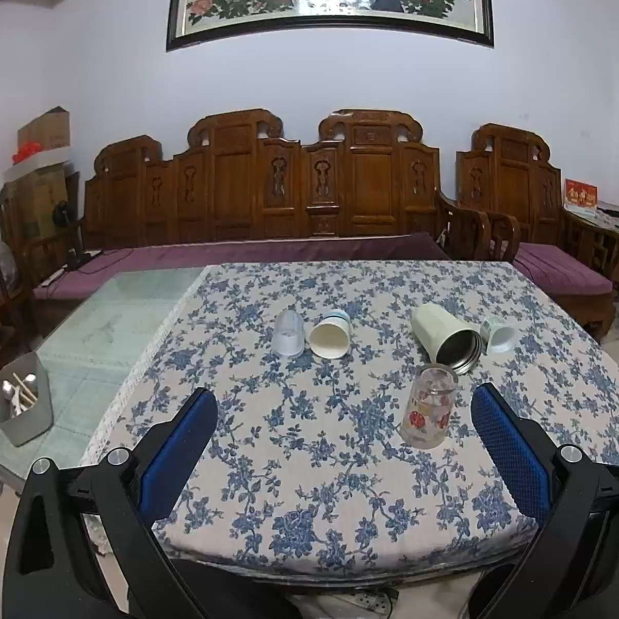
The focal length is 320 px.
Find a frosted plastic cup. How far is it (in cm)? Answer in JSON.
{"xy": [288, 334], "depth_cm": 53.8}
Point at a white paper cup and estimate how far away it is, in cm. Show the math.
Position in the image: (330, 334)
Opposite edges: (309, 332), (350, 335)
Size in the image = sqrt((350 - 309)^2 + (335 - 332)^2) = 41 px
Real size: about 7.1 cm
Distance from the camera = focal length * real size / size in the image = 320 * 7.1 / 41 = 55.4 cm
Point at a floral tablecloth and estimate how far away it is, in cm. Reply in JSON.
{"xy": [325, 465], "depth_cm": 36.2}
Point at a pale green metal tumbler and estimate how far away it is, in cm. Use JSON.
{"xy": [445, 337], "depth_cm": 47.1}
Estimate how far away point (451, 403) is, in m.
0.35
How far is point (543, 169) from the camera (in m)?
1.47
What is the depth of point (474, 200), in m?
1.54
